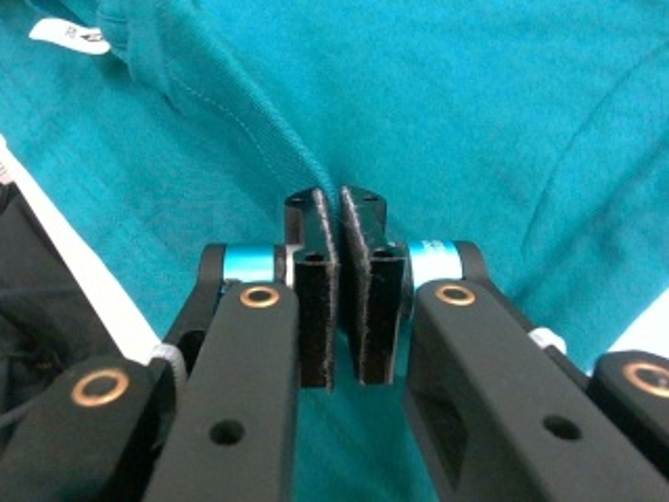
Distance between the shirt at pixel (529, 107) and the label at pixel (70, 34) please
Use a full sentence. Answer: From the shirt at pixel (529, 107) to the label at pixel (70, 34) it is 198 millimetres.
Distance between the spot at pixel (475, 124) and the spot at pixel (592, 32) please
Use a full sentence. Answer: From the spot at pixel (475, 124) to the spot at pixel (592, 32) it is 44 millimetres.
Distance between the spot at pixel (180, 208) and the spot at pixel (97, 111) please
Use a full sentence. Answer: From the spot at pixel (180, 208) to the spot at pixel (97, 111) it is 70 millimetres.
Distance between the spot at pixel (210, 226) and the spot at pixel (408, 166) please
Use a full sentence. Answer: From the spot at pixel (210, 226) to the spot at pixel (408, 166) it is 62 millimetres.
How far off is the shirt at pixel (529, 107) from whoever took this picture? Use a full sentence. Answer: The shirt at pixel (529, 107) has a depth from the camera of 135 millimetres.
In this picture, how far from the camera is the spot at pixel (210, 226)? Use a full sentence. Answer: From where the picture was taken, the spot at pixel (210, 226) is about 138 millimetres away.
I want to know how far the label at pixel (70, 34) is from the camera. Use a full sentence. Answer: The image puts the label at pixel (70, 34) at a depth of 198 millimetres.
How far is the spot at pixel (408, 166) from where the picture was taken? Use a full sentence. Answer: The estimated depth of the spot at pixel (408, 166) from the camera is 135 millimetres.
